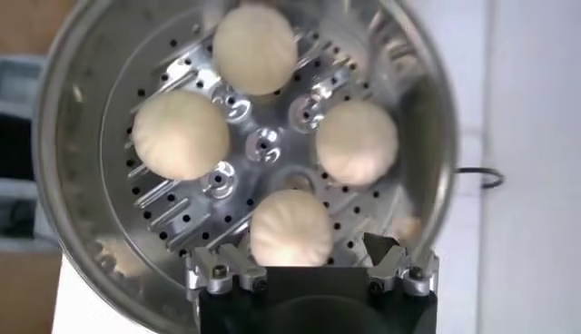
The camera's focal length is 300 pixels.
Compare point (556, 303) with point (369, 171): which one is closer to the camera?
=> point (369, 171)
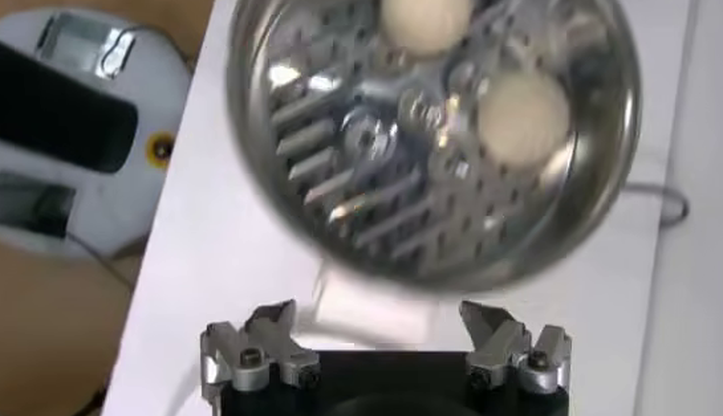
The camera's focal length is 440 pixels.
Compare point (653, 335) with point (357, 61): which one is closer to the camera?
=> point (357, 61)
